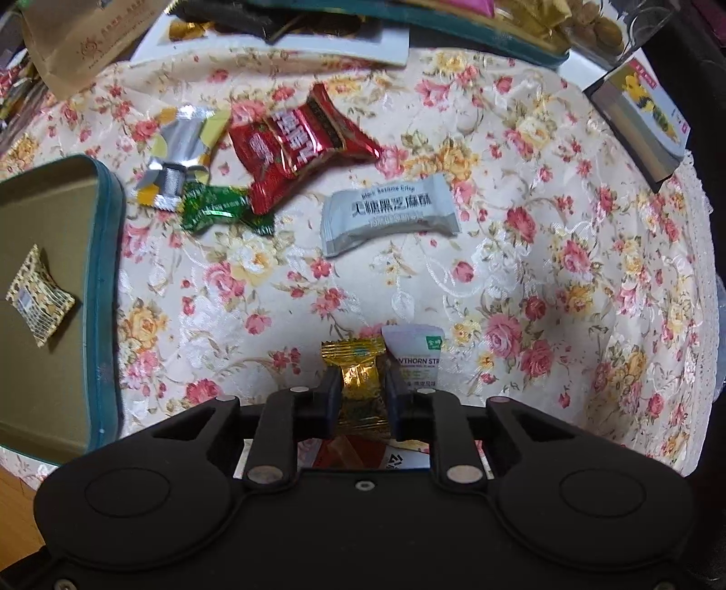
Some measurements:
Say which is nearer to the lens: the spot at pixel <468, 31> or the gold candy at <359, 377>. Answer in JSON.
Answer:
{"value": "gold candy at <359, 377>"}
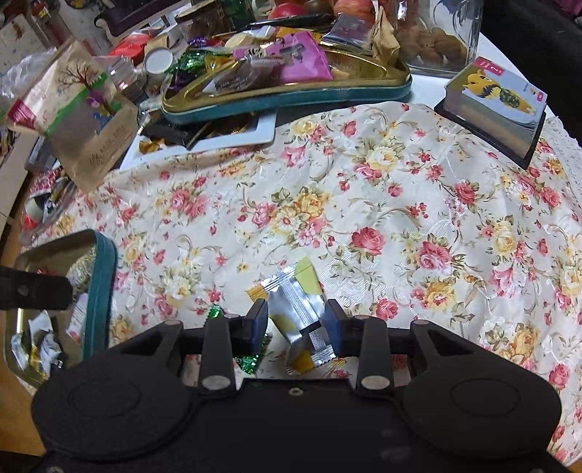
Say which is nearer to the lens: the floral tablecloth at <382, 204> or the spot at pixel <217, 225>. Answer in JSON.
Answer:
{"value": "floral tablecloth at <382, 204>"}
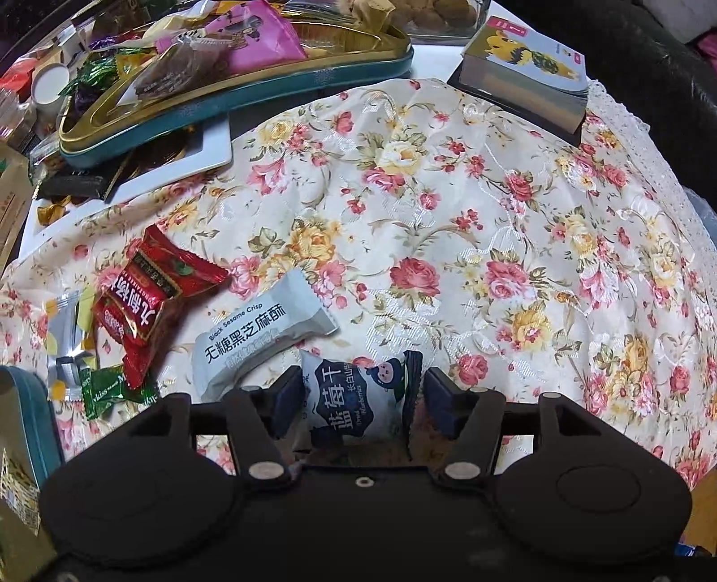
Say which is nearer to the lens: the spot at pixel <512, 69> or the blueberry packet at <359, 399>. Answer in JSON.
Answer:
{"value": "blueberry packet at <359, 399>"}
